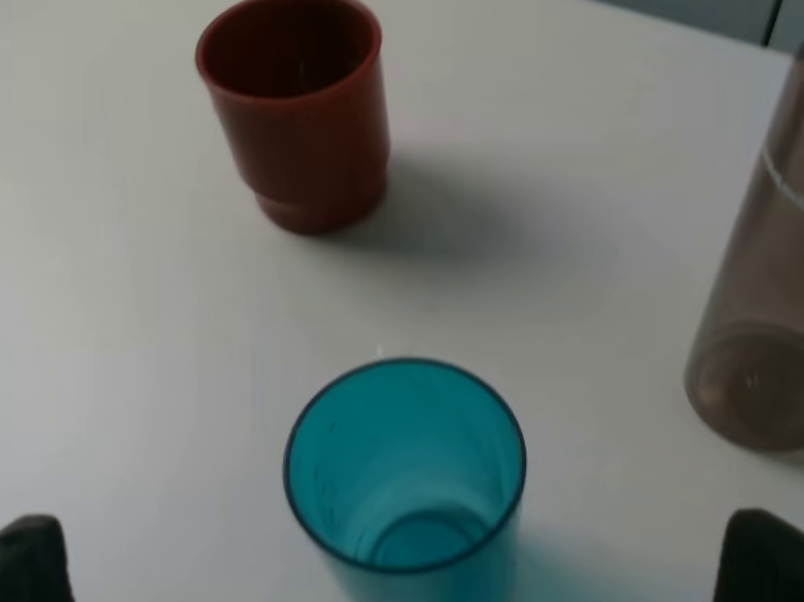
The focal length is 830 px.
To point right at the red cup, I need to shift 0.032 m to the left and 0.034 m up.
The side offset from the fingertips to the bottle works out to 0.135 m to the right.
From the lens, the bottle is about 0.297 m away.
